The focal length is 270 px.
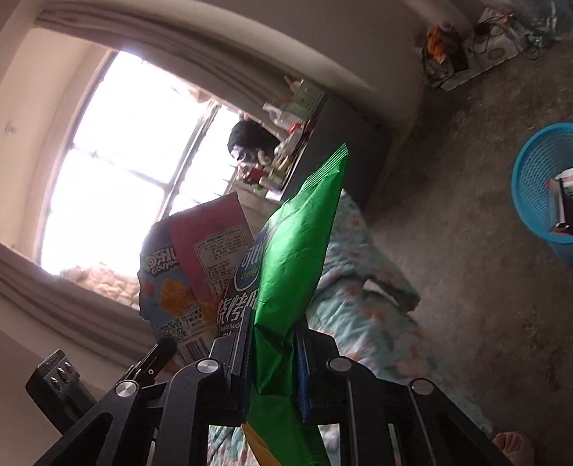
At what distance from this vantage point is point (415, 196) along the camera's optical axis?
978mm

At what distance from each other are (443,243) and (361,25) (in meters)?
1.084

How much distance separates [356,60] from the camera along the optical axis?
104.9 cm

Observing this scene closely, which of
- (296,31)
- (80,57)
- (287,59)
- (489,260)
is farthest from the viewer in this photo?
(80,57)

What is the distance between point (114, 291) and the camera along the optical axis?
1.937 metres

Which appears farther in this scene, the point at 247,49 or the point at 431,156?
the point at 247,49

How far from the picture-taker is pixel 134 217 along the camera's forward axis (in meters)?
2.453

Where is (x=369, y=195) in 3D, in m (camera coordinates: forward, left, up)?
(1.299, -0.413, 0.187)

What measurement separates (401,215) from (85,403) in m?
1.104

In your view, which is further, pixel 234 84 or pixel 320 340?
pixel 234 84

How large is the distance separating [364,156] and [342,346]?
1154mm

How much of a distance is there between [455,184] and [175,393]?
38.55 inches

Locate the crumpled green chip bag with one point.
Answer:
[296,244]

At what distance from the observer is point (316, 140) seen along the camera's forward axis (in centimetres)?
118.7

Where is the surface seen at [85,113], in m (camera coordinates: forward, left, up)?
(2.097, 2.110, 1.323)

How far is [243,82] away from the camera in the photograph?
131.9cm

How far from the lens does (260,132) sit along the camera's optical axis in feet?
5.371

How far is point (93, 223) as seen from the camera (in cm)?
234.7
